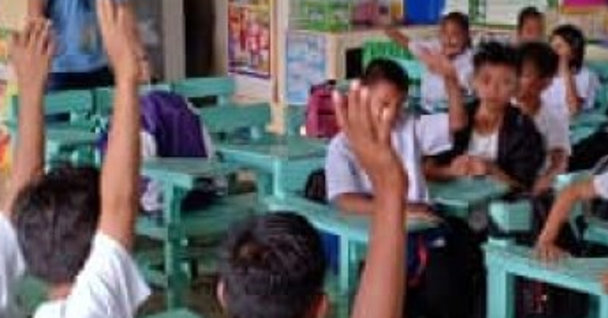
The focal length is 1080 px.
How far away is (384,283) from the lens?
135 centimetres

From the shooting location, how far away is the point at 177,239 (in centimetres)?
393

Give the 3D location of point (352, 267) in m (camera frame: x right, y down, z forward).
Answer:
(0.15, 0.34, 3.35)

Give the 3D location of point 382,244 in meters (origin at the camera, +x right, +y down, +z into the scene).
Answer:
(0.10, 0.11, 1.36)

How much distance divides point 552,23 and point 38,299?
506 centimetres

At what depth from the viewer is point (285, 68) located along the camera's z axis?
7380 millimetres

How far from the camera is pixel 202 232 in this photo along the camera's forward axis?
156 inches

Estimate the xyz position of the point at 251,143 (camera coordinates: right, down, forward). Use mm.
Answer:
(-206, -60, 4285)

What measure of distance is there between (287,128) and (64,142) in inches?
46.6

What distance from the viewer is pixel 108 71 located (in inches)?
180

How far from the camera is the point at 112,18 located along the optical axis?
190cm

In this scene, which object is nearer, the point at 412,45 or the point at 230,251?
the point at 230,251

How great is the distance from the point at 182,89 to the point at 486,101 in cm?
168

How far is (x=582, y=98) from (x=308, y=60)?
7.48 feet

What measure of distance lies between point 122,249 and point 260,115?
293 cm

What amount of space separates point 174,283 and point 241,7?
3.94 meters

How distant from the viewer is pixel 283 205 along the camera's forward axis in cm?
348

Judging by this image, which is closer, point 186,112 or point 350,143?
point 350,143

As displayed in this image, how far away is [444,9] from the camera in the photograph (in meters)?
7.93

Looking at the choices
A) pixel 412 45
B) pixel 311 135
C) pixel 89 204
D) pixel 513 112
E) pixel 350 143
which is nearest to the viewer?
pixel 350 143

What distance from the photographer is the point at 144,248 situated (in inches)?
181

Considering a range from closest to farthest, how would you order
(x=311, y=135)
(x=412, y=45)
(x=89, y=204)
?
(x=89, y=204) < (x=311, y=135) < (x=412, y=45)

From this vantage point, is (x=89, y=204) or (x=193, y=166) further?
(x=193, y=166)
